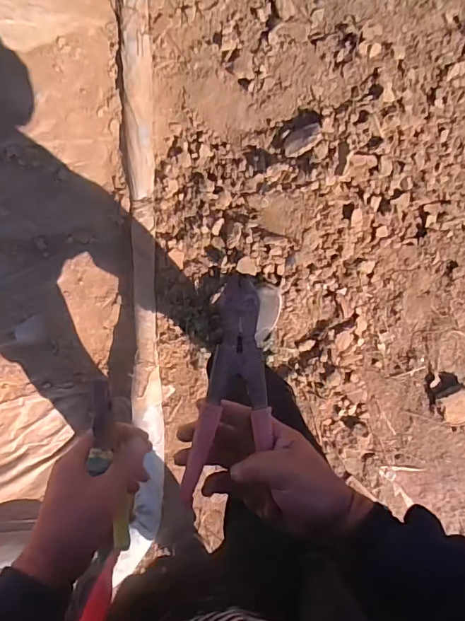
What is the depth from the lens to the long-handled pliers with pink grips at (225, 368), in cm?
41.3
